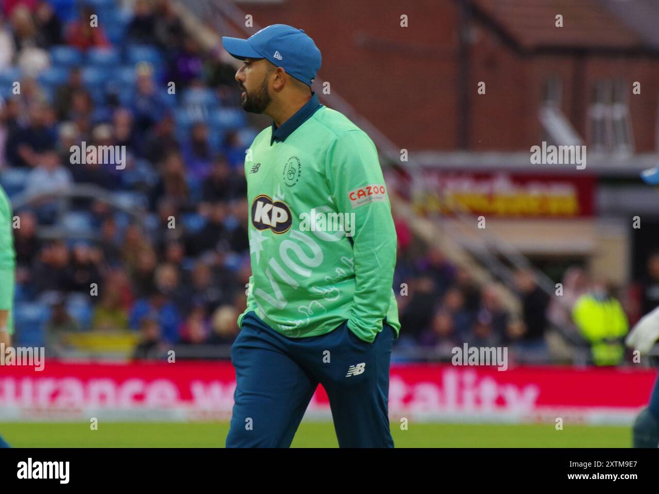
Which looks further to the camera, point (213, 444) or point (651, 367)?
point (651, 367)

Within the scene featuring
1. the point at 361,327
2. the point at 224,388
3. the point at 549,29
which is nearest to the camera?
the point at 361,327

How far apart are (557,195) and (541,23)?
780 cm

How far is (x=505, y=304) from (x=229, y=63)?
5.50m

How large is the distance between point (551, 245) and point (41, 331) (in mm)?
14170

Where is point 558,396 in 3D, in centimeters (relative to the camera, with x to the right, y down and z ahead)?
(267, 174, 1557)

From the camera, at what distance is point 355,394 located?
241 inches

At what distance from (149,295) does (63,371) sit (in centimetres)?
176

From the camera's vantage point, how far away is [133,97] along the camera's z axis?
18.5 metres

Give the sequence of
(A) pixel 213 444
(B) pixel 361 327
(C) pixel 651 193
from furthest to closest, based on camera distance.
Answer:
(C) pixel 651 193 > (A) pixel 213 444 > (B) pixel 361 327

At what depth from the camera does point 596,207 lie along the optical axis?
27.3 m

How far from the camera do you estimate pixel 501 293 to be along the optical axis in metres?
20.3

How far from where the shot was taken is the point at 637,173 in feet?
89.8

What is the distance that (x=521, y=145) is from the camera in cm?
3232

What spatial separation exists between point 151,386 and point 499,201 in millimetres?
13046

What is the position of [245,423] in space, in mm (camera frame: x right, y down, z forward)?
(-376, 793, 5992)

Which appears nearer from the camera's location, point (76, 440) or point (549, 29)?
point (76, 440)

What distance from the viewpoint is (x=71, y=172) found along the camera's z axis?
1706 cm

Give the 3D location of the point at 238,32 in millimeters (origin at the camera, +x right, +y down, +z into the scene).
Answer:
(-1517, -3573, 22247)

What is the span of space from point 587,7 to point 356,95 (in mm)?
7358

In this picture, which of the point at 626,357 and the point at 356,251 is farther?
the point at 626,357

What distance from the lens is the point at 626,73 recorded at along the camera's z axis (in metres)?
34.1

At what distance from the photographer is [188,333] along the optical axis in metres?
15.8
